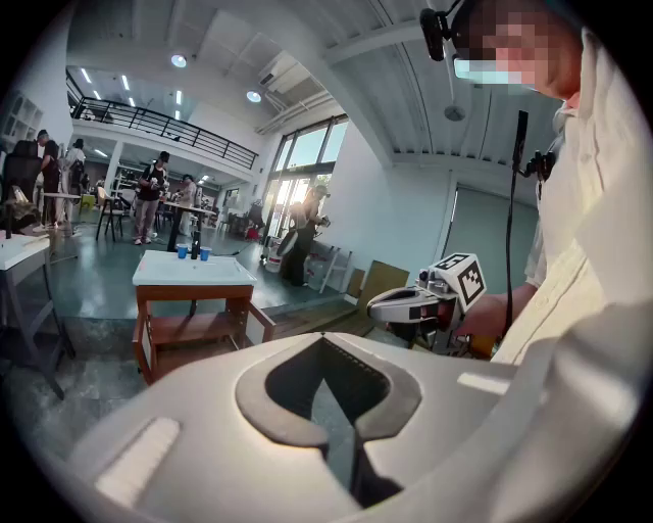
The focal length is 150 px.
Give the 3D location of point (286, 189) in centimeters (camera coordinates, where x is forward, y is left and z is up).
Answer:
(445.9, 115.5, 216.8)

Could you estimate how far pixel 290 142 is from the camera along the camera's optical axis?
4.649 metres

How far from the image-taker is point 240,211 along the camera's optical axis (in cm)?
509.0

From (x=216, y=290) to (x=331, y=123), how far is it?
4.904 metres

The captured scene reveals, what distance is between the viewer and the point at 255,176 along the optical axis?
5.059 meters

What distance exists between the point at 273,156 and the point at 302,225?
4603 mm

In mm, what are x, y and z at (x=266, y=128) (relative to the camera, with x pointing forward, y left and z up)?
(4507, 2107, 4887)

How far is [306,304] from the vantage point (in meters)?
1.908

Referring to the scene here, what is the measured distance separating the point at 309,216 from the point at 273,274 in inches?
45.27

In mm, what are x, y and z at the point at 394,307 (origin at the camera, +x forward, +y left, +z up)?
(202, -100, -69)

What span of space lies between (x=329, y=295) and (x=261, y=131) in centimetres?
646.0

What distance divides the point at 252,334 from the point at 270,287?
4.219ft

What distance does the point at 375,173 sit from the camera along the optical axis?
251.6 cm

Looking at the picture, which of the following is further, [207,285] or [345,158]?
[345,158]

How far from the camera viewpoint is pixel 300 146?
4278 millimetres

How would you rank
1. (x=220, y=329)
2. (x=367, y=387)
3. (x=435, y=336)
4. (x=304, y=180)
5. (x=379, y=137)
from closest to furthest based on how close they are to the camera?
1. (x=367, y=387)
2. (x=435, y=336)
3. (x=220, y=329)
4. (x=379, y=137)
5. (x=304, y=180)

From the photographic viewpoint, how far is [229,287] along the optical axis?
70.6 centimetres

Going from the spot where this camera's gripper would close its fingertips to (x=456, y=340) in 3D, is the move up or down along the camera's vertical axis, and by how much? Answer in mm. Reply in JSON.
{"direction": "down", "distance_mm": 84}

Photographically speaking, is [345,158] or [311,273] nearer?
[311,273]

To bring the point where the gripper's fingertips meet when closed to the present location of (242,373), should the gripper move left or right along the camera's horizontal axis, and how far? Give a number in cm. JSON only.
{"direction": "left", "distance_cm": 4.4}

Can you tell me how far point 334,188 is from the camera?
9.898 feet

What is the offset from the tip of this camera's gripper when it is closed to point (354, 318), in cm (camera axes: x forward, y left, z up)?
(205.0, -44.8, -81.3)

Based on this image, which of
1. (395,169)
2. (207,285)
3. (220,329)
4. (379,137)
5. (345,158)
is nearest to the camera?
(207,285)

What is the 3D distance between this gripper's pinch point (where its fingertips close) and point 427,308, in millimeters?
163

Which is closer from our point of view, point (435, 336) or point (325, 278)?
point (435, 336)

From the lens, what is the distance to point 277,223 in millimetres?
4562

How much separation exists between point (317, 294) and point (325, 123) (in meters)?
4.788
